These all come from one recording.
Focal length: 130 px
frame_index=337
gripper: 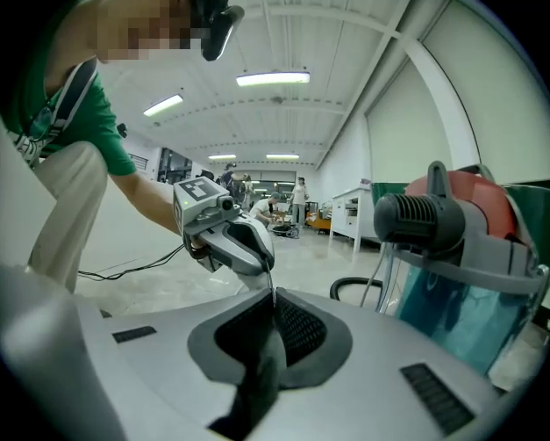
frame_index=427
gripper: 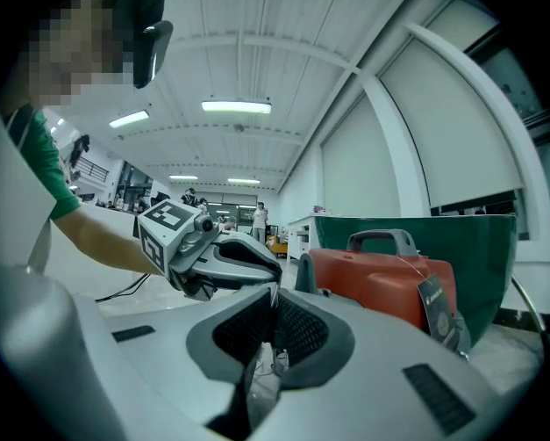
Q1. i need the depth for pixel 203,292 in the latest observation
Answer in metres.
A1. about 0.18 m

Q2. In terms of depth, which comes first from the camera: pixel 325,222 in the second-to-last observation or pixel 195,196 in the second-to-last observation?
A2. pixel 195,196 in the second-to-last observation

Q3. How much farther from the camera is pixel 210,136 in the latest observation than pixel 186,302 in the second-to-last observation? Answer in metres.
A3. 2.48 m

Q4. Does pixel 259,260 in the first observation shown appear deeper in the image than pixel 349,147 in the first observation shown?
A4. no

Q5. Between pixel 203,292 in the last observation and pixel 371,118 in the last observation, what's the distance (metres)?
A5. about 2.32 m

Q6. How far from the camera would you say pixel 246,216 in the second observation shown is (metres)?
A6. about 5.43 m

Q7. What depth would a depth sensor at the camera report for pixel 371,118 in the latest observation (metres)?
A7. about 1.28 m

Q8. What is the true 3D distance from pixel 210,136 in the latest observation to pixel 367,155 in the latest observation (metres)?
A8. about 3.49 m

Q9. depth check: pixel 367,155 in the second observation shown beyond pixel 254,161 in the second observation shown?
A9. no

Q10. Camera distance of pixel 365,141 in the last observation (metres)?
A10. about 1.45 m

